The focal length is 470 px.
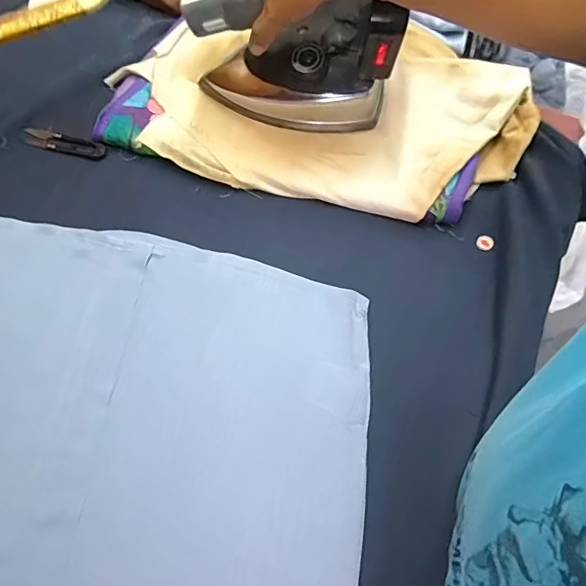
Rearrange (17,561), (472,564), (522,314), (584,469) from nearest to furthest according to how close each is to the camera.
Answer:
(584,469)
(472,564)
(17,561)
(522,314)

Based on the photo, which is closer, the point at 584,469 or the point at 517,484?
the point at 584,469

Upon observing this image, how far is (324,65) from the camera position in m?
0.440

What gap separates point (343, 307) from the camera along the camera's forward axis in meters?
0.434

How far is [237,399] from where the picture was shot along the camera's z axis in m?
0.425

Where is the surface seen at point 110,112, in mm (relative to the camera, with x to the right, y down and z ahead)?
(-203, -202, 526)

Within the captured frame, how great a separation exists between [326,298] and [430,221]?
13.7 centimetres

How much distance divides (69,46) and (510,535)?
2.188 feet

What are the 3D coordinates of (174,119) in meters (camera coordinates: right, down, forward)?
(-0.128, -0.187, 0.510)

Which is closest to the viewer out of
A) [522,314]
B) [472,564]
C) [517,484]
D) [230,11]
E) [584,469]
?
[584,469]

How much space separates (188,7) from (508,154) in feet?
1.110

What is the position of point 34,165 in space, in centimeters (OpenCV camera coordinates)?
(-28.2, -13.9, 51.4)

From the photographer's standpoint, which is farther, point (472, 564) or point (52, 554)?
point (52, 554)

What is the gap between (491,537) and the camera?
0.825 ft

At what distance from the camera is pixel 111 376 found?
429 mm

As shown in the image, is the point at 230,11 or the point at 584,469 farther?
the point at 230,11

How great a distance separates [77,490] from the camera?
389 millimetres

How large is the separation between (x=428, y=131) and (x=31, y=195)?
42.4cm

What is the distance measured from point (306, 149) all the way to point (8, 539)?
431mm

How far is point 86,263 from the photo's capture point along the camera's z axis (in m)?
0.468

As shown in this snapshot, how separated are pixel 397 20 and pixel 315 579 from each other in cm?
45.9

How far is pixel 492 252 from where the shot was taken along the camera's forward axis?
47.1 centimetres

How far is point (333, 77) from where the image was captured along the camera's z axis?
46.6 cm
